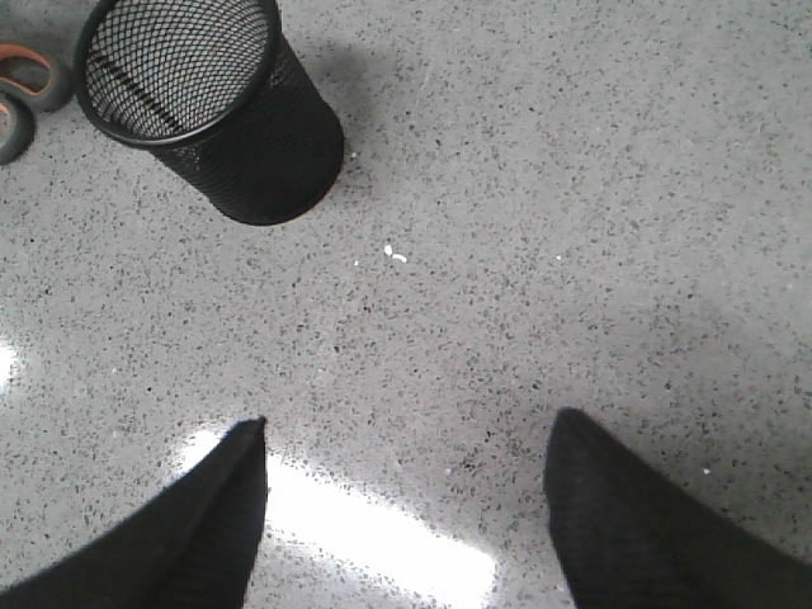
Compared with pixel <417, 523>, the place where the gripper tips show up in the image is higher.
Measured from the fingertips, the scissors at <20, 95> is 0.389 metres away.
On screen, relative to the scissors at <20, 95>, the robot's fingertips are lower.
